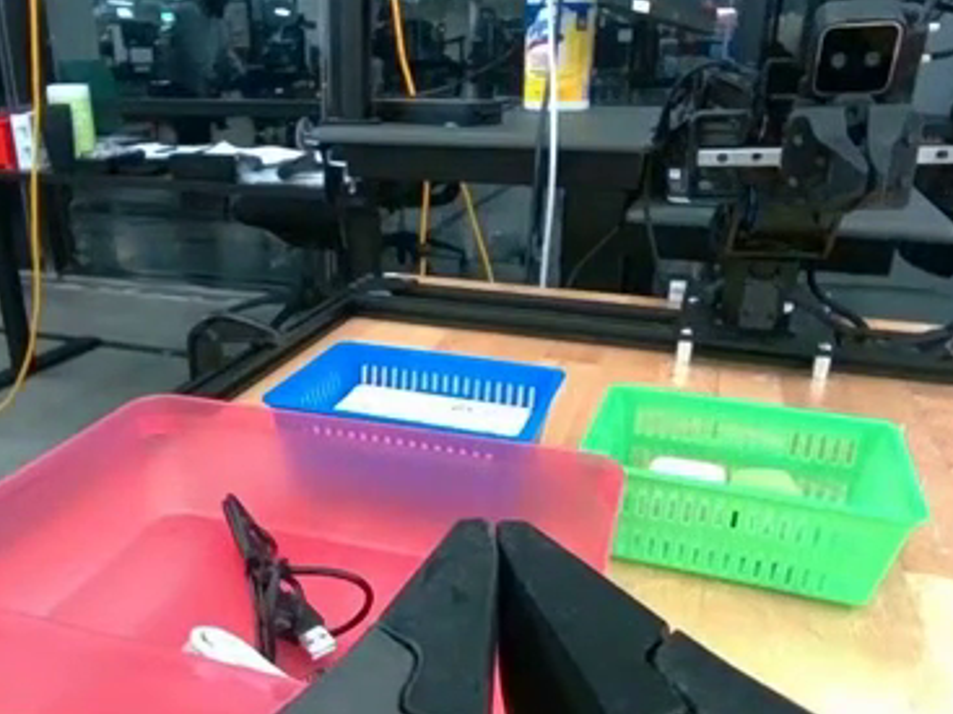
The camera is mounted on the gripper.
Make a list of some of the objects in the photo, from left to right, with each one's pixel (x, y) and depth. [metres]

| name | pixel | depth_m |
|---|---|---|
| white plastic object | [214, 642] | 0.321 |
| black cable | [281, 611] | 0.354 |
| blue plastic basket | [320, 385] | 0.530 |
| black desk | [603, 151] | 1.007 |
| white plastic object | [668, 466] | 0.467 |
| green plastic basket | [858, 499] | 0.447 |

